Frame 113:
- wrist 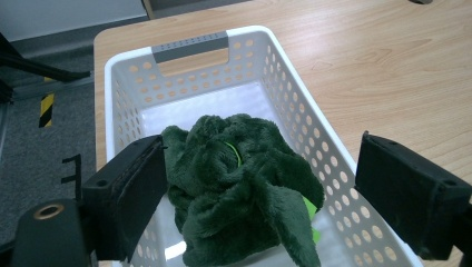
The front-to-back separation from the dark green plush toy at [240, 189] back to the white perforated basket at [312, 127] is six centimetres.
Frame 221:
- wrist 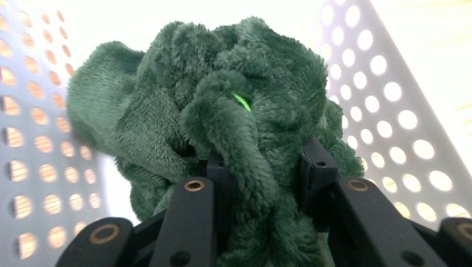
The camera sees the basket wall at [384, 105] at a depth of twelve centimetres.
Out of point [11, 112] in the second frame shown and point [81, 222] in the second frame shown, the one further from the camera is point [81, 222] in the second frame shown.
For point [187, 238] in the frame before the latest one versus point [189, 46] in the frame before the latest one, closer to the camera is point [187, 238] in the frame before the latest one.
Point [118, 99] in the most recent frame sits nine centimetres from the camera.
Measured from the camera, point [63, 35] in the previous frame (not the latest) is one hundred twenty-five centimetres away.
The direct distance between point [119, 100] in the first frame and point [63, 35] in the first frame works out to one hundred thirty-eight centimetres.
